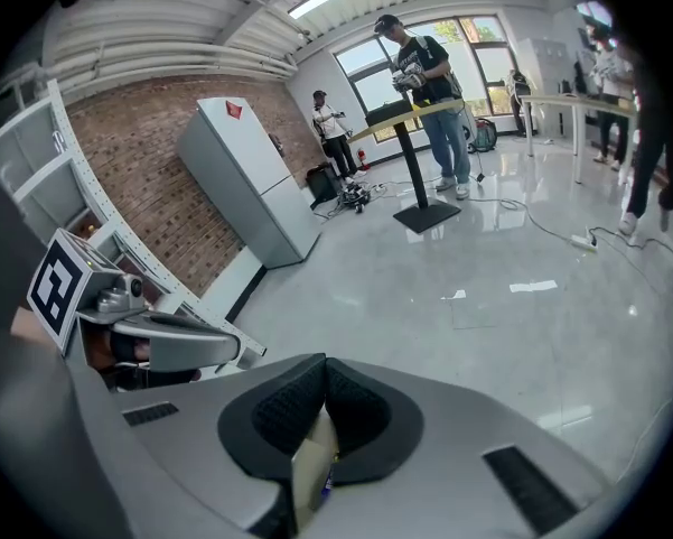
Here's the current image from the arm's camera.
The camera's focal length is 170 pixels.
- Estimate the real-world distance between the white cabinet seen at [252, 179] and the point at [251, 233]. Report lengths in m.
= 0.499
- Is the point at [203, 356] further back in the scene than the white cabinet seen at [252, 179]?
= nope
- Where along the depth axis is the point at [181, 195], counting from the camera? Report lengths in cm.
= 102.3
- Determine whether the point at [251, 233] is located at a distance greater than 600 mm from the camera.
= yep
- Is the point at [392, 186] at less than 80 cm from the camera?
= nope
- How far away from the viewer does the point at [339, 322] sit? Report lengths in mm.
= 859
